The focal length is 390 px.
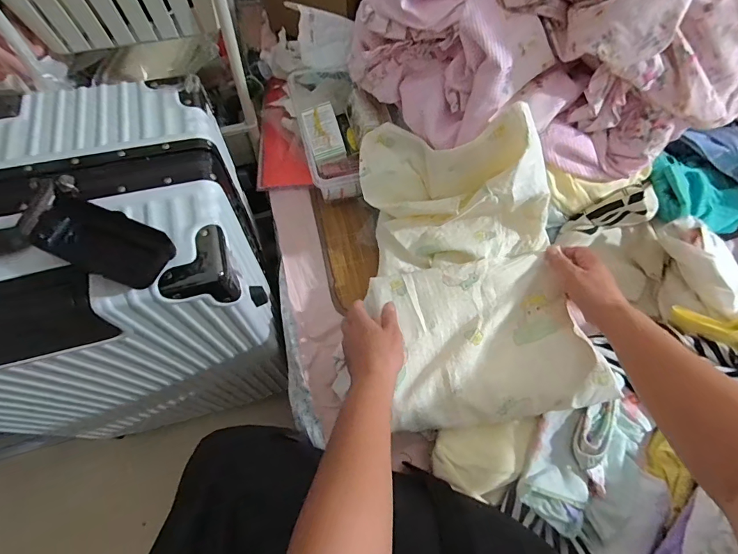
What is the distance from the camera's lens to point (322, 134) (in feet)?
1.962

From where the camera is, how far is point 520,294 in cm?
52.6

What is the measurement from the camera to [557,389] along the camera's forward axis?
0.485 m

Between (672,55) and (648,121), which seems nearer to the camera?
(672,55)

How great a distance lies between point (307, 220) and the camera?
2.125 ft

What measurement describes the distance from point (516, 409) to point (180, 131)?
486 millimetres

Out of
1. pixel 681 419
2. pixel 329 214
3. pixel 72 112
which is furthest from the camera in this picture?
pixel 329 214

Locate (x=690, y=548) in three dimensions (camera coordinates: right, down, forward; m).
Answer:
(0.339, 0.286, 0.417)

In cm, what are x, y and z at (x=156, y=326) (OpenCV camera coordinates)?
(-20.9, 4.8, 38.8)

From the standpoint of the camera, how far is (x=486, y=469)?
1.572 feet

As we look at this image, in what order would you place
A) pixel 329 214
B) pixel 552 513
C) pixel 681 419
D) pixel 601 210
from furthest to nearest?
pixel 329 214 > pixel 601 210 > pixel 552 513 > pixel 681 419

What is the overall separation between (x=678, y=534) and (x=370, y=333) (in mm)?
416

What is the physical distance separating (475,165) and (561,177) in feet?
0.405

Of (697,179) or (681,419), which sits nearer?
(681,419)

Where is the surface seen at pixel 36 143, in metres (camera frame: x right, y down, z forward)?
(-0.327, -0.132, 0.388)

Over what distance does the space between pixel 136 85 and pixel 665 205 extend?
2.324 feet

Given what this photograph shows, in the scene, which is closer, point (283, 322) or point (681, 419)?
point (681, 419)

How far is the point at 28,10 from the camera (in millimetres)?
462

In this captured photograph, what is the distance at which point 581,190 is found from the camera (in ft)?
1.758

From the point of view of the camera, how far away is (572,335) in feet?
1.665

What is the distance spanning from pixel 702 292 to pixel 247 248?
0.606 m

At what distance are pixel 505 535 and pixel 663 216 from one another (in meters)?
0.493

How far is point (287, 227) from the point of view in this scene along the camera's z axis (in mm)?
646
